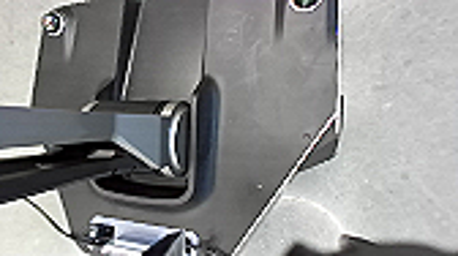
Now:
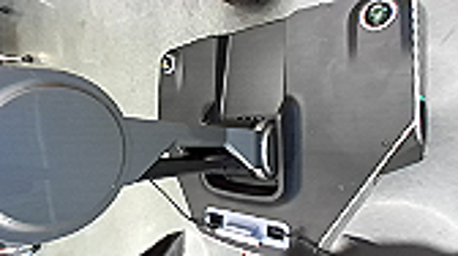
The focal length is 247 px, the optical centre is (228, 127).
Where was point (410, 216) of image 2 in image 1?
[317, 216]
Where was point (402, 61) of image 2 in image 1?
[326, 48]
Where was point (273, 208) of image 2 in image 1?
[180, 214]
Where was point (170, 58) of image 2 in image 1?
[58, 17]
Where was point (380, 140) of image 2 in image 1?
[301, 132]
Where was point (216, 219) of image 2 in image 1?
[106, 231]
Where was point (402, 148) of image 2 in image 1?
[322, 142]
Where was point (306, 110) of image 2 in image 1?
[226, 95]
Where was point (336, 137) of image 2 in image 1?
[257, 128]
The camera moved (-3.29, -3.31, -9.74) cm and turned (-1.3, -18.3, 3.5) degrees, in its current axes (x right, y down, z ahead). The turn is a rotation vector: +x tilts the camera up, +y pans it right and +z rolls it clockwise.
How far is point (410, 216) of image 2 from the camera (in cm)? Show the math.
In image 1: (317, 216)
Lens distortion: small
Without the rotation = (317, 216) rotated by (1.3, 18.3, -3.5) degrees = (427, 217)
Disparity in x = 427 - 410 = 17 px
Pixels from centre = 427 - 228 = 199 px
Depth = (focal length * move right - pixels from centre * move ahead) / disparity = (247 * (-3.29) - 199 * (-9.74)) / 17 = (-812.63 - (-1938.26)) / 17 = 1125.63 / 17 = 66.2 cm
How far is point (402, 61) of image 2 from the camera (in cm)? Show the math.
In image 1: (326, 48)
Lens distortion: small
Without the rotation = (326, 48) rotated by (1.3, 18.3, -3.5) degrees = (429, 15)
Disparity in y = 15 - 61 = -46 px
Pixels from centre = 15 - 127 = -112 px
Depth = (focal length * move down - pixels from centre * move ahead) / disparity = (247 * (-3.31) - (-112) * (-9.74)) / (-46) = (-817.57 - 1090.88) / (-46) = -1908.45 / (-46) = 41.5 cm
